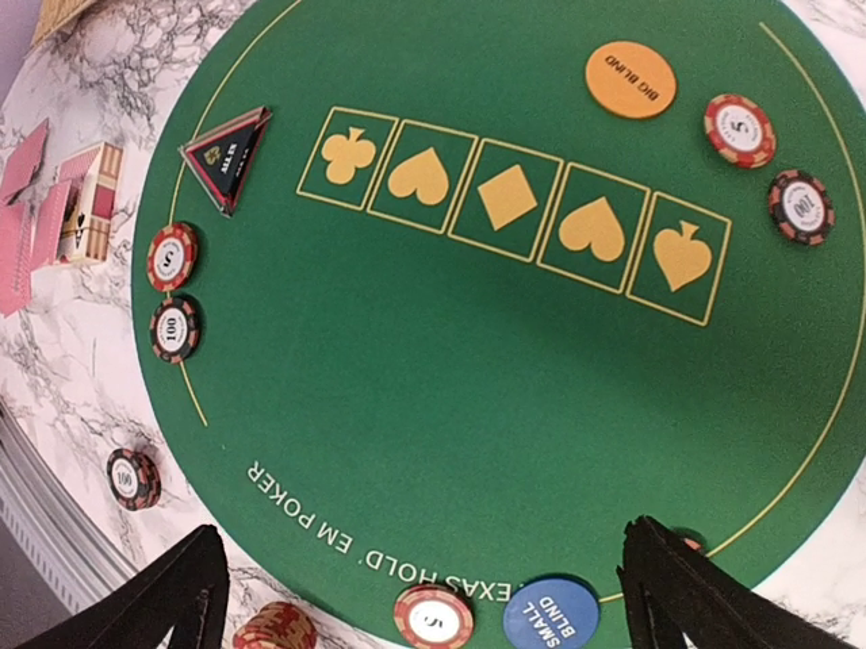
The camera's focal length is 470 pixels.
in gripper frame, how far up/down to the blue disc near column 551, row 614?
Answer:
Move the gripper 5.1 inches down.
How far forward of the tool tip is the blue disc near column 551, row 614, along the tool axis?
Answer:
1.9 inches along the approach axis.
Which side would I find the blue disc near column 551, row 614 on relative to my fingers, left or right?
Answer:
Confirmed: right.
